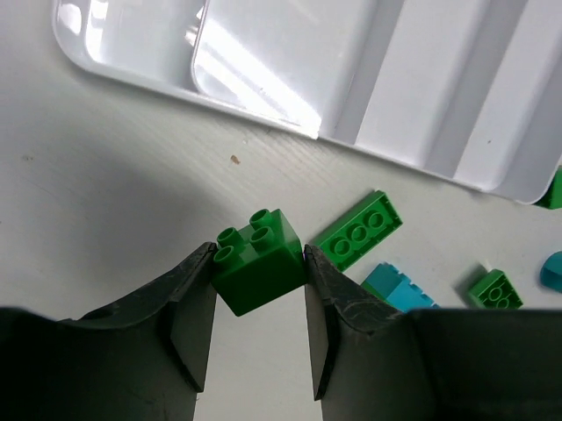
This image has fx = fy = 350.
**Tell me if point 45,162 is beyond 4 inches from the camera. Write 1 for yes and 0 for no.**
1

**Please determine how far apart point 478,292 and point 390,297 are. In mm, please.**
95 millimeters

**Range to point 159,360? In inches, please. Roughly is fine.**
3 inches

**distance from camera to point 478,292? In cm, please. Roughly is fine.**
29 centimeters

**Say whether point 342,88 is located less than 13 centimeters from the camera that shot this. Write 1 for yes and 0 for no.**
0

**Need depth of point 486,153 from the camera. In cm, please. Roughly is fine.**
27 centimeters

